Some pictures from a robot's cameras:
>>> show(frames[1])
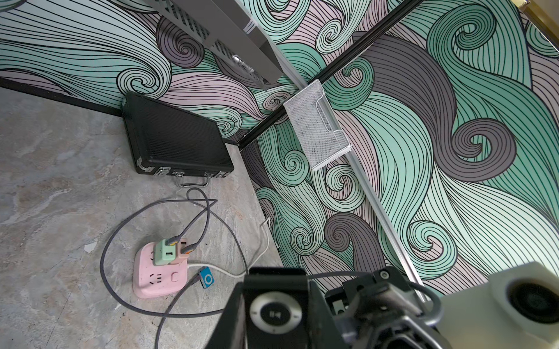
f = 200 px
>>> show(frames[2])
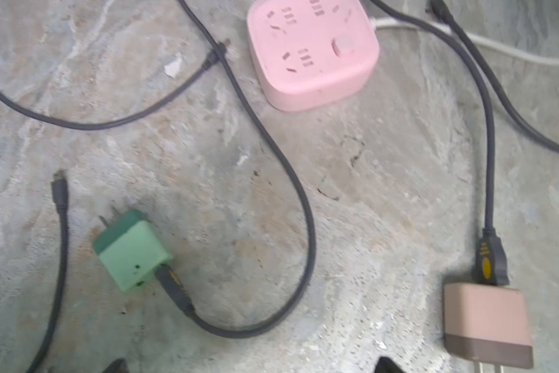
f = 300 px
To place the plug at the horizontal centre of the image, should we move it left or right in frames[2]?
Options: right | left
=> left
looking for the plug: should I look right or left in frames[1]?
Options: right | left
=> left
